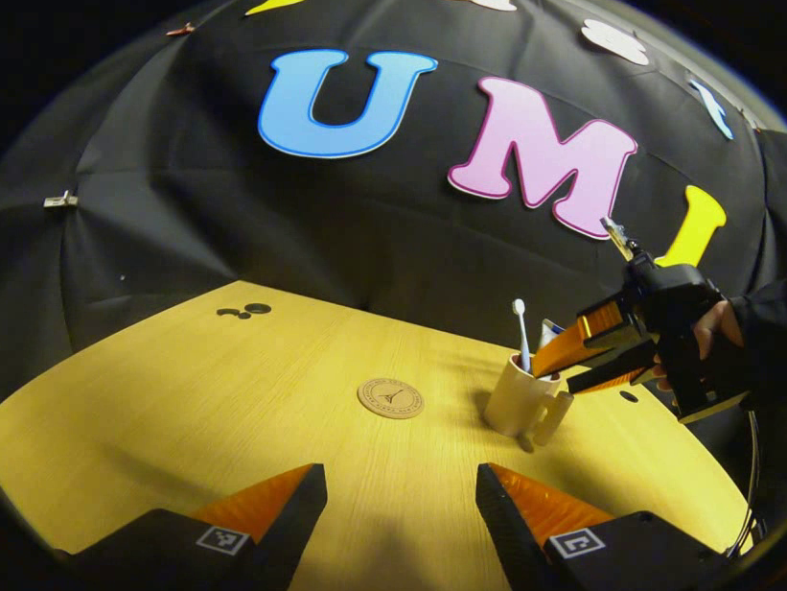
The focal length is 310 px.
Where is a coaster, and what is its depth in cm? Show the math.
Pixel: (390, 399)
Edge pixels: (358, 387), (422, 409)
Size in the image = √((422 - 358)² + (409 - 387)²) = 68 px
Physical size ≈ 8.7 cm
Distance = focal length × physical size / size in the image = 310 × 8.7 / 68 = 39.7 cm
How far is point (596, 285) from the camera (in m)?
0.558
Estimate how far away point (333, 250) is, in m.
0.580
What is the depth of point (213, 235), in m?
0.542
